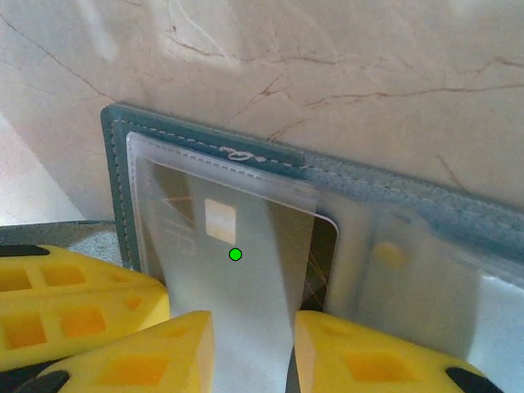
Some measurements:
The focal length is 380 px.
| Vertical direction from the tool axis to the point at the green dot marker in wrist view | Up |
